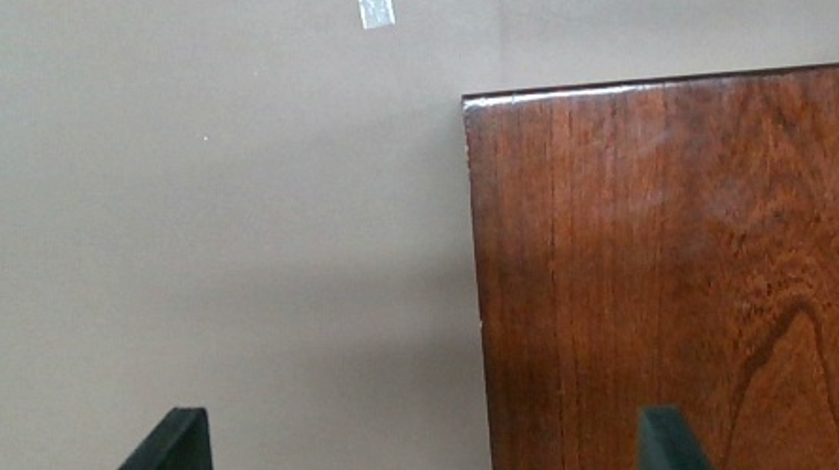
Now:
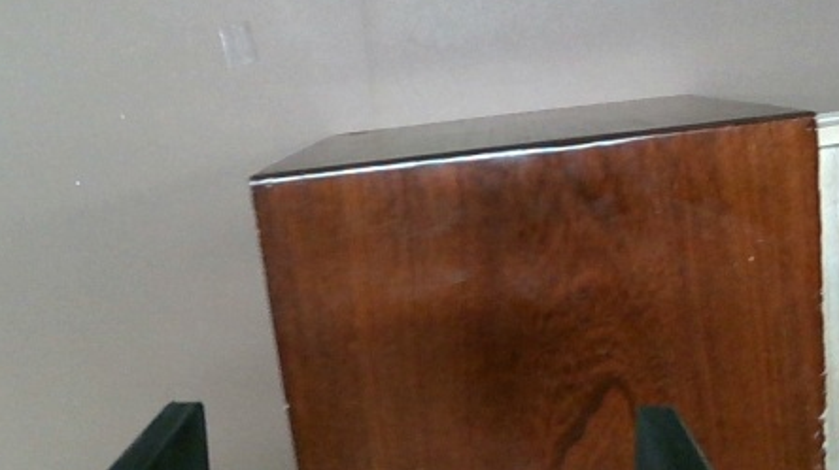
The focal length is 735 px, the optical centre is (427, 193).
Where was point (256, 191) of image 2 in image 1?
[469, 110]
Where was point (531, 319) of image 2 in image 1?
[726, 242]
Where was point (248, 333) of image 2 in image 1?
[365, 293]
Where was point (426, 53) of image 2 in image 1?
[557, 22]
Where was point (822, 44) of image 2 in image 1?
out of view
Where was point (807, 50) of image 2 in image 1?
out of view
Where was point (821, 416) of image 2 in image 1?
out of view
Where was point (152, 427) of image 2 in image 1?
on the gripper
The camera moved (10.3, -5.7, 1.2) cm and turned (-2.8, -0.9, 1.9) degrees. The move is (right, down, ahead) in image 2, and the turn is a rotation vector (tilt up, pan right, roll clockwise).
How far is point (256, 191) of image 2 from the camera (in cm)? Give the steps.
Same point in image 1: (469, 110)
Lens distortion: small
Without the rotation = (469, 110) rotated by (2.8, 0.9, -1.9) degrees = (478, 72)
Shift in x = 478 - 256 = 222 px
Pixels from centre = 478 - 427 = 51 px
Depth = (focal length * move right - pixels from centre * move ahead) / shift = (735 * 10.3 - 51 * 1.2) / 222 = (7570.5 - 61.2) / 222 = 7509.3 / 222 = 33.8 cm
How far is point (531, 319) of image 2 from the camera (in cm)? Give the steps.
Same point in image 1: (726, 242)
Lens distortion: small
Without the rotation = (726, 242) rotated by (2.8, 0.9, -1.9) degrees = (740, 196)
Shift in x = 740 - 531 = 209 px
Pixels from centre = 740 - 427 = 313 px
Depth = (focal length * move right - pixels from centre * move ahead) / shift = (735 * 10.3 - 313 * 1.2) / 209 = (7570.5 - 375.6) / 209 = 7194.9 / 209 = 34.4 cm
